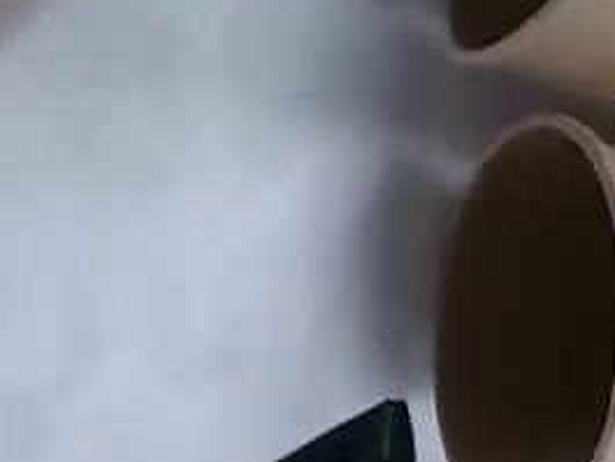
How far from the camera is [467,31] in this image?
0.193m

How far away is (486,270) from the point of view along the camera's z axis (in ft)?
0.646

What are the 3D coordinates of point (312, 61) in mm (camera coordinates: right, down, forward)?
(1, -34, 215)

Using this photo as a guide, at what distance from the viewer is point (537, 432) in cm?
19.3

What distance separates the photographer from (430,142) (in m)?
0.219

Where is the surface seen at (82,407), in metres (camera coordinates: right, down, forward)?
(-0.044, 0.035, 0.212)

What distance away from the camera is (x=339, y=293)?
21.9 centimetres

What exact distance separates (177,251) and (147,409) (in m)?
0.032

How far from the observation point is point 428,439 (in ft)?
0.730

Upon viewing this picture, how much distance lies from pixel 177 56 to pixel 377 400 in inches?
3.16

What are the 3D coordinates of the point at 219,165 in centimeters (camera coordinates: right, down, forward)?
(-1.7, -1.3, 21.4)

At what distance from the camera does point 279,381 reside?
218mm

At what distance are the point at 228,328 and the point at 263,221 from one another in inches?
0.90

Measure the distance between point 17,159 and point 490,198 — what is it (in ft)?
0.294

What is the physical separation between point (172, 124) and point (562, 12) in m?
0.090

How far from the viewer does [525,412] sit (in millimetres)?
195

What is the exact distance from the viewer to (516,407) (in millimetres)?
195

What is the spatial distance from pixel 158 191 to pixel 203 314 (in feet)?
0.085
